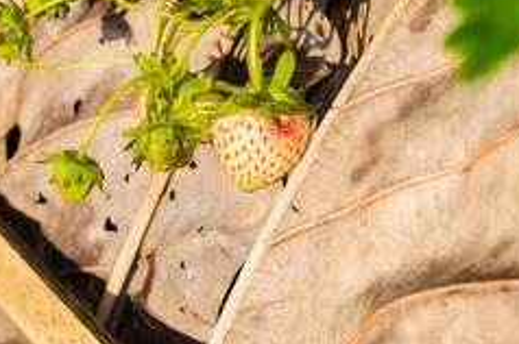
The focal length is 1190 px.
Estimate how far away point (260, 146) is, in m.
0.32
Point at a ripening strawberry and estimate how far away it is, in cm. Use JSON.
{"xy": [260, 146], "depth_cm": 32.1}
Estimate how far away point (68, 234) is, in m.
0.40
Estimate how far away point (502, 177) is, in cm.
29.4
